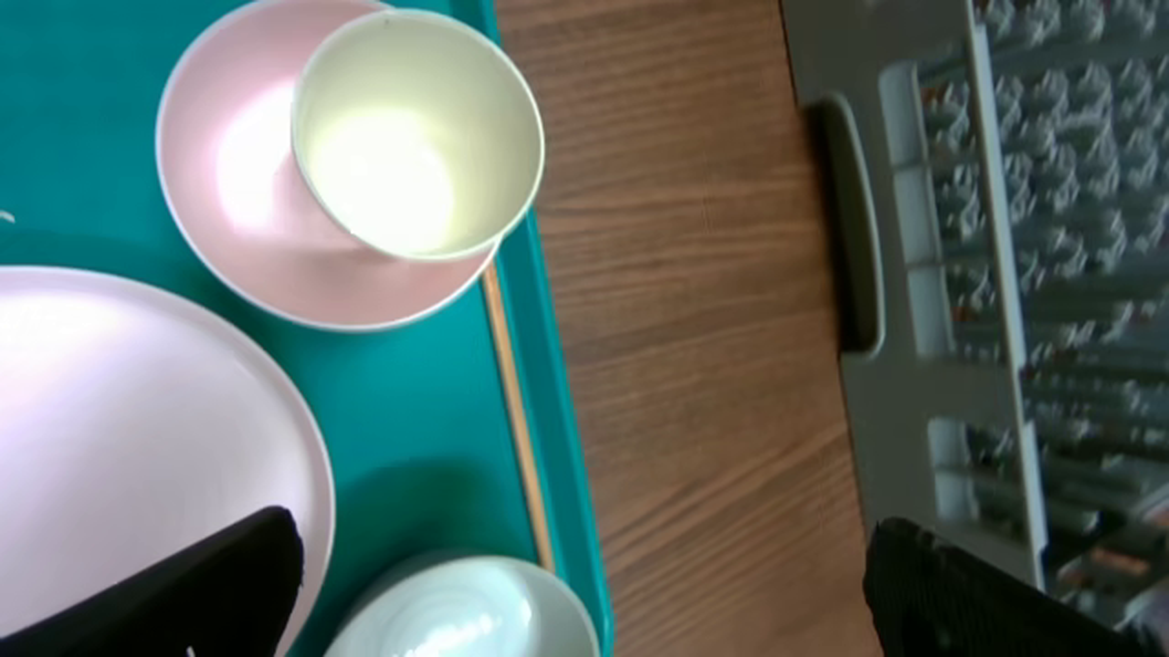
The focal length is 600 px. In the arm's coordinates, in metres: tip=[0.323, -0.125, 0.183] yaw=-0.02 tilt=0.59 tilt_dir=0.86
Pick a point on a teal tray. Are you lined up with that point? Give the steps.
Teal tray: pixel (399, 385)
Going straight down, the gripper lands at: (419, 398)
Offset right in the image ≈ -0.009 m
Offset up in the image ≈ 0.006 m
Image right, in the arm's axes = (cos(yaw), sin(yaw)) = (cos(-0.02), sin(-0.02)) = (1.000, -0.020)
Image up, in the arm's axes = (-sin(yaw), cos(yaw)) = (0.020, 1.000)
Move = offset right × image right + offset up × image up = -0.009 × (1.000, -0.020) + 0.006 × (0.020, 1.000) = (-0.009, 0.006) m
Goal = tip + move = (0.323, -0.125) + (-0.009, 0.006) = (0.314, -0.119) m
Length of the move = √((-0.009)² + 0.006²) = 0.011 m
Lined up (within 0.02 m)? 0.011 < 0.02, so yes
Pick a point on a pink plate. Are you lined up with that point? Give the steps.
Pink plate: pixel (265, 238)
Going straight down, the gripper lands at: (419, 398)
Offset right in the image ≈ -0.061 m
Offset up in the image ≈ 0.067 m
Image right, in the arm's axes = (cos(yaw), sin(yaw)) = (cos(-0.02), sin(-0.02)) = (1.000, -0.020)
Image up, in the arm's axes = (-sin(yaw), cos(yaw)) = (0.020, 1.000)
Move = offset right × image right + offset up × image up = -0.061 × (1.000, -0.020) + 0.067 × (0.020, 1.000) = (-0.060, 0.068) m
Goal = tip + move = (0.323, -0.125) + (-0.060, 0.068) = (0.263, -0.057) m
Length of the move = √((-0.060)² + 0.068²) = 0.091 m
Lined up (within 0.02 m)? 0.091 ≥ 0.02, so no
